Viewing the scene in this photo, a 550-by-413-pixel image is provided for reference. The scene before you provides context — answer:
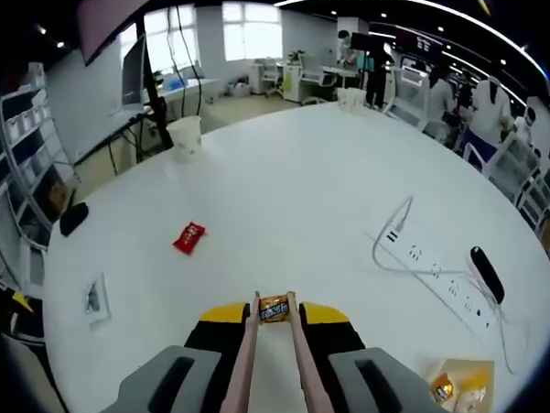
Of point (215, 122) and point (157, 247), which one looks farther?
point (215, 122)

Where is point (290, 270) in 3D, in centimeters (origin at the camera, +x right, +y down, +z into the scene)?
(1.7, 7.1, 20.5)

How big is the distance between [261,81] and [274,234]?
14.784 ft

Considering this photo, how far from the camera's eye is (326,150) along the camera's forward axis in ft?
1.292

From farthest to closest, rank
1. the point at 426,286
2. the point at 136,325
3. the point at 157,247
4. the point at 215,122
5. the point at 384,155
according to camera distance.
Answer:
the point at 215,122 > the point at 384,155 > the point at 157,247 > the point at 426,286 > the point at 136,325

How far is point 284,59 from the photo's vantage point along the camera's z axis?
13.794ft

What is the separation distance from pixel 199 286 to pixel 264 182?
19.0 centimetres

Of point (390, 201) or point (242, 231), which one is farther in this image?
point (390, 201)

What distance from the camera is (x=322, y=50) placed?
442.3cm

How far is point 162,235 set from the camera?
0.241 meters

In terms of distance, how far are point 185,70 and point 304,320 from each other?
482.5 cm

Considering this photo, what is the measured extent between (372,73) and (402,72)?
2.155 m

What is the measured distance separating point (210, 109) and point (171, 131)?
374.7 centimetres

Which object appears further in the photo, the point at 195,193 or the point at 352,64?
the point at 352,64

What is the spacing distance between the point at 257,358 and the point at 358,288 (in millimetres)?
128

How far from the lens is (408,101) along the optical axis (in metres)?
1.228

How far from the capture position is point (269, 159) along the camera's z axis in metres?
0.368

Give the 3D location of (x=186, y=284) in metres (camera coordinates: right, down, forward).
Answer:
(-0.101, 0.088, 0.192)

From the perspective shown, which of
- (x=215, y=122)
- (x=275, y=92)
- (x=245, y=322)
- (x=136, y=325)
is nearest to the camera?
(x=245, y=322)

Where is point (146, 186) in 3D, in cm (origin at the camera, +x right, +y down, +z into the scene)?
(-25.7, -4.2, 32.7)

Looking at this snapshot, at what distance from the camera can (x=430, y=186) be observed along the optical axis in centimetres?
31.3

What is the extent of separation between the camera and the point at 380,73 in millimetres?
2601

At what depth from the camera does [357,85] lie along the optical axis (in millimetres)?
3030
